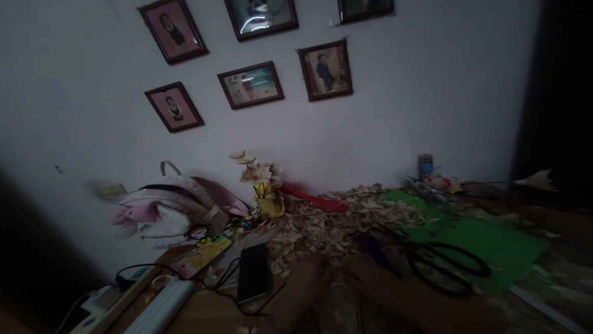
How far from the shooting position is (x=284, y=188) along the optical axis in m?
0.58

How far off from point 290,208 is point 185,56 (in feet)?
2.68

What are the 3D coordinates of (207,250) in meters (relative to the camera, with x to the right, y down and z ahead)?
(-0.274, 0.341, 0.495)

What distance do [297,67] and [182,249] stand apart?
2.860ft

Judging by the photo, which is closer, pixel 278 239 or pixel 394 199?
pixel 278 239

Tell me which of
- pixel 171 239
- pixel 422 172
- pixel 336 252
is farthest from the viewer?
pixel 422 172

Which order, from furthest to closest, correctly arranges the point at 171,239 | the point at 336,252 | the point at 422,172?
1. the point at 422,172
2. the point at 171,239
3. the point at 336,252

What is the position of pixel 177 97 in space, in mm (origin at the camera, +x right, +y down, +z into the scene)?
(-441, -344, 555)

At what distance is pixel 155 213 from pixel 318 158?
56.9 centimetres

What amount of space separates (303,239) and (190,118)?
27.43 inches

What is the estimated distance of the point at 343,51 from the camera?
19.15 inches

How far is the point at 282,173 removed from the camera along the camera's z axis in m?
0.45

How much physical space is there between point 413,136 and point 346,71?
402 millimetres

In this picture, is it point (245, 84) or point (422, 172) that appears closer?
point (245, 84)

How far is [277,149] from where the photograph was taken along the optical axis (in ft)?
2.10

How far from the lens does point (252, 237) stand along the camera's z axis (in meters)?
0.54

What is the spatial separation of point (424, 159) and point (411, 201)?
217 mm

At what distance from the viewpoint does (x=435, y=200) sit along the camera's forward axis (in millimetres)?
568

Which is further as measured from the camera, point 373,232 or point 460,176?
point 460,176

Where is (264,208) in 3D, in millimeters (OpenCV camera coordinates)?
(-124, 210, 608)

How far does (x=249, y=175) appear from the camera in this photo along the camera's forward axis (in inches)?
16.12

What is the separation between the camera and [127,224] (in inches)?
18.82

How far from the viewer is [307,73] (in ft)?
1.68
